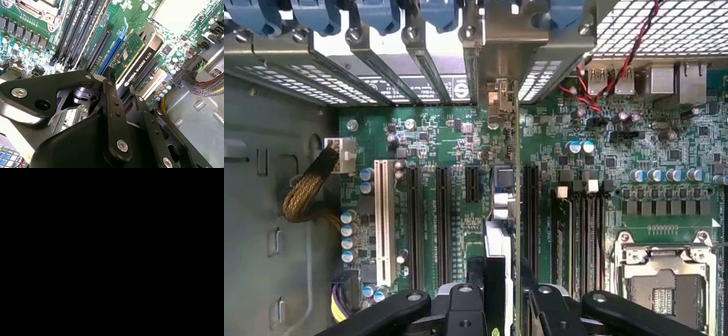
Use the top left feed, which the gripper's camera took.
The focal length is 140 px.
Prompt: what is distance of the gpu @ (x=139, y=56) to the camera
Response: About 121 mm.

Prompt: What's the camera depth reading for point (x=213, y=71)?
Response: About 183 mm.

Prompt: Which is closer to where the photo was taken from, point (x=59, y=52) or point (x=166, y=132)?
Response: Point (x=166, y=132).

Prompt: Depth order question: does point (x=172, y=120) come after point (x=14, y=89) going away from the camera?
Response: Yes.

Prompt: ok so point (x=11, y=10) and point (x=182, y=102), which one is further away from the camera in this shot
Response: Point (x=182, y=102).

